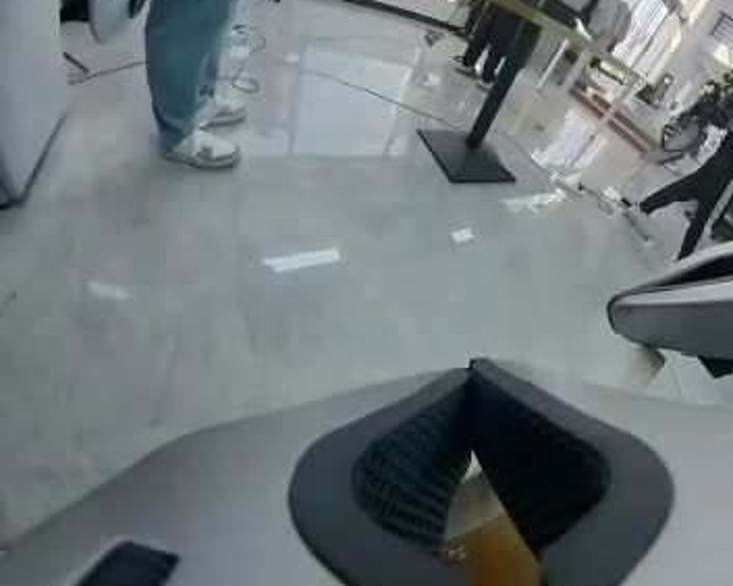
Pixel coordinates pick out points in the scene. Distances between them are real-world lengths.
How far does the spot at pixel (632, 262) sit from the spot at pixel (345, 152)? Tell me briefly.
Estimated: 1405 mm.
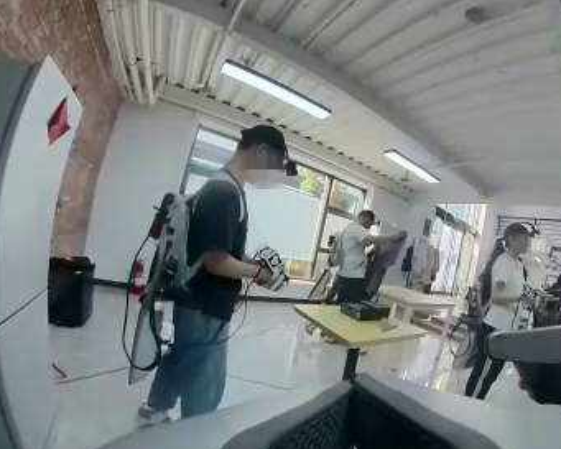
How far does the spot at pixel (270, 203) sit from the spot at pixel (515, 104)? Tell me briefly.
Estimated: 3777 mm.
